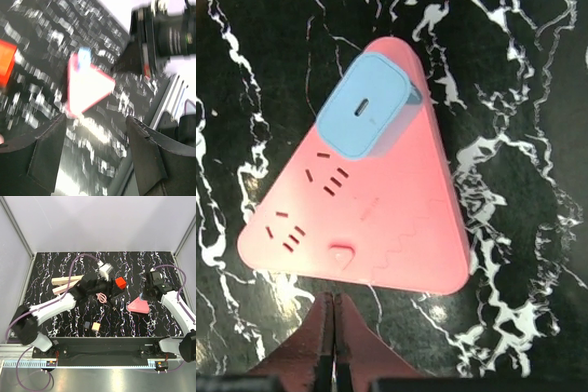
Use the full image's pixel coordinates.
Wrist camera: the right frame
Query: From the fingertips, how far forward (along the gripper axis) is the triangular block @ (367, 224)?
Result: About 3.0in.
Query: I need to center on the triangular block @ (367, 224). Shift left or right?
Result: Right, no doubt.
